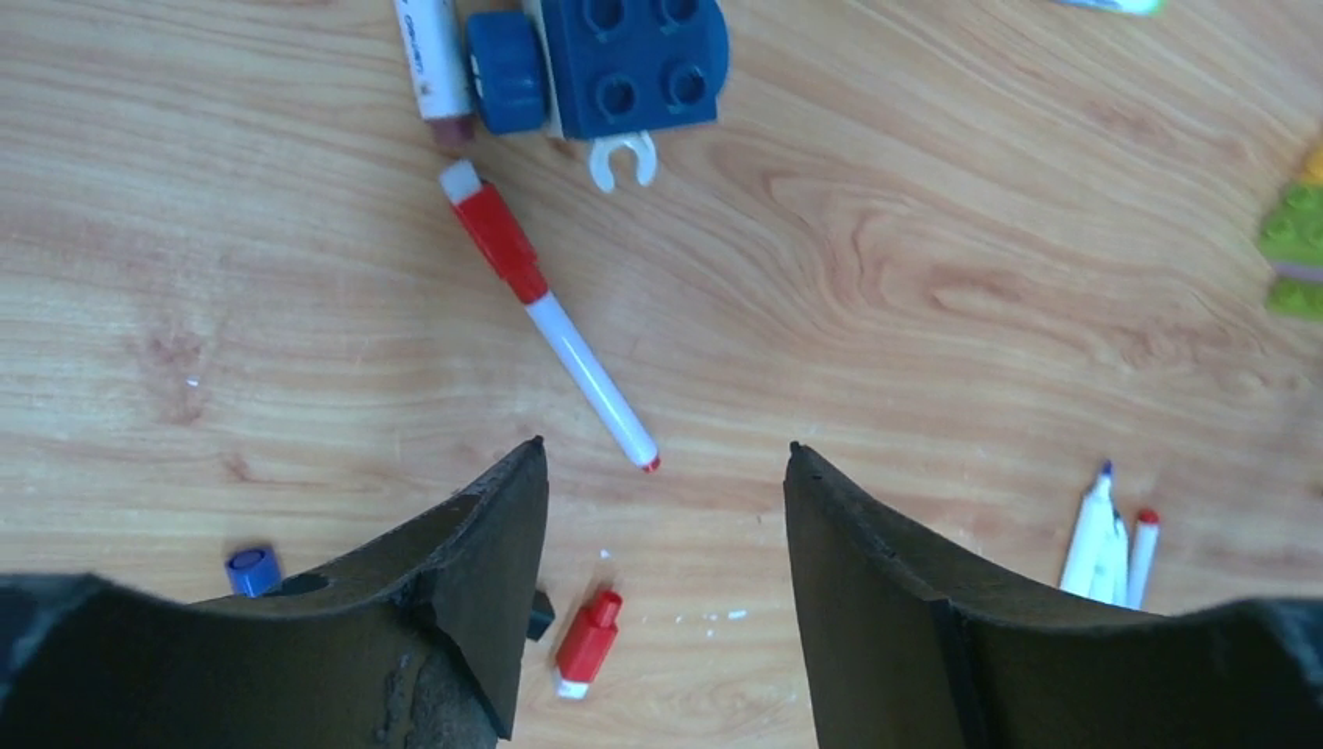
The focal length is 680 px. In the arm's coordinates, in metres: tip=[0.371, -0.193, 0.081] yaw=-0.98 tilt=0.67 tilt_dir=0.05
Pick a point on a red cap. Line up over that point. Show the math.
Red cap: pixel (590, 638)
Going straight down, the gripper lands at: (588, 375)
Gap right in the picture ≈ -0.002 m
Gap up in the picture ≈ -0.098 m
Picture right, in the arm's axes = (cos(yaw), sin(yaw)) = (cos(-0.98), sin(-0.98)) = (0.557, -0.830)
Picture up, in the arm's axes = (-sin(yaw), cos(yaw)) = (0.830, 0.557)
Move = gap right * picture right + gap up * picture up = -0.002 * (0.557, -0.830) + (-0.098) * (0.830, 0.557) = (-0.082, -0.053) m
Goal = tip + move = (0.371, -0.193) + (-0.082, -0.053) = (0.289, -0.246) m
Distance to move = sqrt((-0.082)^2 + (-0.053)^2) = 0.098 m
Already lined up (within 0.02 m)? 0.098 >= 0.02, so no
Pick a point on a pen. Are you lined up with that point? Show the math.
Pen: pixel (484, 214)
Going straight down, the gripper lands at: (588, 375)
Gap right in the picture ≈ -0.029 m
Gap up in the picture ≈ 0.048 m
Picture right, in the arm's axes = (cos(yaw), sin(yaw)) = (cos(-0.98), sin(-0.98)) = (0.557, -0.830)
Picture up, in the arm's axes = (-sin(yaw), cos(yaw)) = (0.830, 0.557)
Move = gap right * picture right + gap up * picture up = -0.029 * (0.557, -0.830) + 0.048 * (0.830, 0.557) = (0.024, 0.051) m
Goal = tip + move = (0.371, -0.193) + (0.024, 0.051) = (0.395, -0.142) m
Distance to move = sqrt(0.024^2 + 0.051^2) = 0.056 m
Lined up (within 0.02 m)? 0.056 >= 0.02, so no
